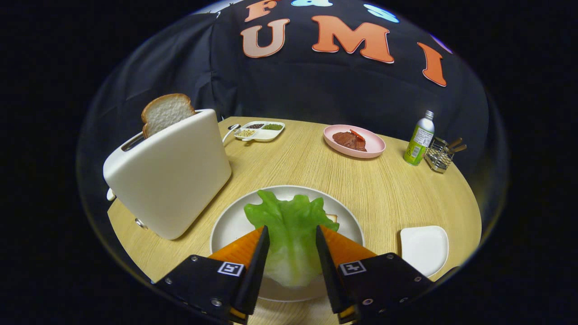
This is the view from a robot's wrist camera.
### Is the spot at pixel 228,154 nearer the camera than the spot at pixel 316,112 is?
yes

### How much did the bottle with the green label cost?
I can't tell the bottle's price from the photo.

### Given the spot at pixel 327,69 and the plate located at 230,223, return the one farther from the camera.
the spot at pixel 327,69

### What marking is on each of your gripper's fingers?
A black-and-white square marker

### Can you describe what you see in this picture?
My gripper is at a piece of green lettuce over a white plate on a wooden table, with bread in a white toaster, a pink dish of reddish-brown food, a bottle and colorful letters on a dark backdrop around it.

